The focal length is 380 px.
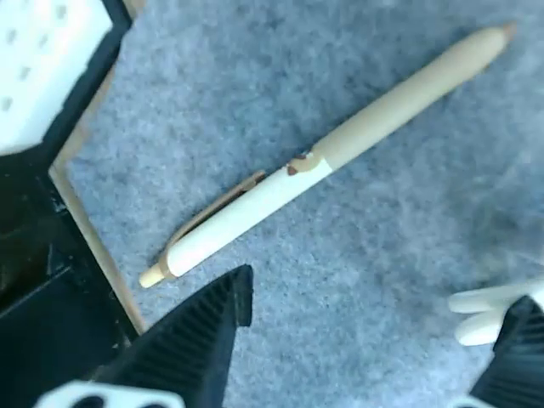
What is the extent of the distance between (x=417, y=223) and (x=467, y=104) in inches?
1.63

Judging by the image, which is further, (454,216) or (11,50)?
(454,216)

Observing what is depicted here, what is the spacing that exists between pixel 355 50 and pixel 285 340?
103 millimetres

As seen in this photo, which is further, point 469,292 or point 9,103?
point 469,292

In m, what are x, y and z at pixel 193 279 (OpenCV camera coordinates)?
(-0.032, 0.027, 0.139)

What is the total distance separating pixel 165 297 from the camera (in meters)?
0.141

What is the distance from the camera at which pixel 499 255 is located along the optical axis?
0.434 feet

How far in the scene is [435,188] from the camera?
128 millimetres

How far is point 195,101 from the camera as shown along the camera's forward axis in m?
0.124

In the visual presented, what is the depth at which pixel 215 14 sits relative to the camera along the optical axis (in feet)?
0.383

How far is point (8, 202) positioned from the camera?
124 millimetres

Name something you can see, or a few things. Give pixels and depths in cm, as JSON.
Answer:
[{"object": "beige pen", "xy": [327, 154], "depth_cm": 11.8}]

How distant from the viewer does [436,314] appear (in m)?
0.139

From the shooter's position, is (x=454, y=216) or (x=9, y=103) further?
(x=454, y=216)

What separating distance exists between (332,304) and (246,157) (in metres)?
0.061

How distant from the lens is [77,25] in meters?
0.105

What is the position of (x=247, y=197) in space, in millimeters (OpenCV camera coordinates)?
(-11, -2, 124)

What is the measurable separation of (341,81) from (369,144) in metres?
0.022
